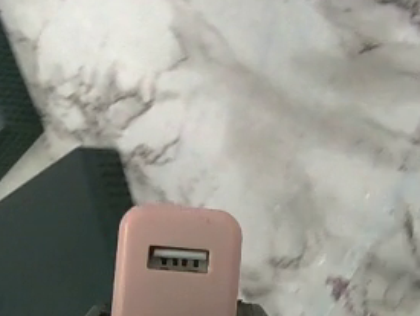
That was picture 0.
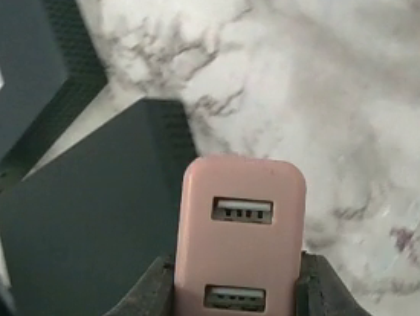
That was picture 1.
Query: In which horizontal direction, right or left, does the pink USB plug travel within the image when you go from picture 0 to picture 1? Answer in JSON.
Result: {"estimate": "right"}
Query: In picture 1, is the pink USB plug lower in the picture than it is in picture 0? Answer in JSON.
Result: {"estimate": "no"}
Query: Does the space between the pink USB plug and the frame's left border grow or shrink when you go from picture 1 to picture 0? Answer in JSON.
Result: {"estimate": "shrink"}
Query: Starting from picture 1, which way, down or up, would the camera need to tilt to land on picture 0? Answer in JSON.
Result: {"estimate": "up"}
